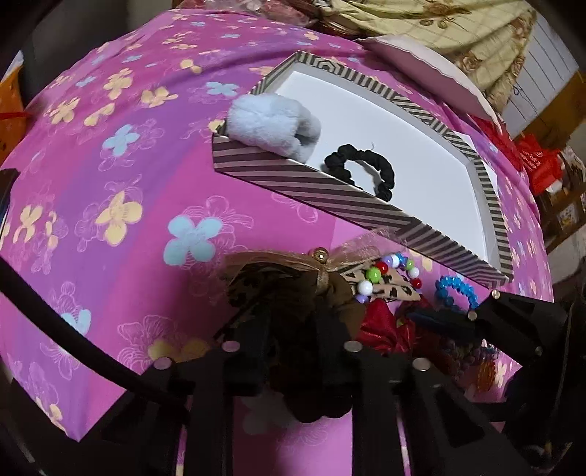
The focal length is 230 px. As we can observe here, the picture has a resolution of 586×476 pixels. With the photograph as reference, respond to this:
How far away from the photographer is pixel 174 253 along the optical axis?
0.128m

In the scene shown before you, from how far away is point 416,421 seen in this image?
4.8cm

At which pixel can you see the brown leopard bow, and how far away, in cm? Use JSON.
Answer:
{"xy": [278, 282], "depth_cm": 11.7}

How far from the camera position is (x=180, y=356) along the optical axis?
10.6cm

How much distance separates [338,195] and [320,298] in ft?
0.229

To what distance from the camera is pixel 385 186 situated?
179 millimetres

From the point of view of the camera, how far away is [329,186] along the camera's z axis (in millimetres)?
139

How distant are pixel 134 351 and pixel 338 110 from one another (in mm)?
298

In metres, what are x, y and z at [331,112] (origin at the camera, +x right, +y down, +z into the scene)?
(0.043, -0.154, 0.224)

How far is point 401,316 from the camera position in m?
0.142

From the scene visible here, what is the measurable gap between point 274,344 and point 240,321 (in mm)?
25

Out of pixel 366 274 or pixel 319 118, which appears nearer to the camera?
pixel 366 274

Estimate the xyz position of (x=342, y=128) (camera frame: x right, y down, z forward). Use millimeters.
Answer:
(53, -127, 216)

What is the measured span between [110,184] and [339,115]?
0.241 meters

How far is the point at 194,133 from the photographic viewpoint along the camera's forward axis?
0.166m

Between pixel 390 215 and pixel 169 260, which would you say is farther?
pixel 390 215

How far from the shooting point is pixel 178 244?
130 mm
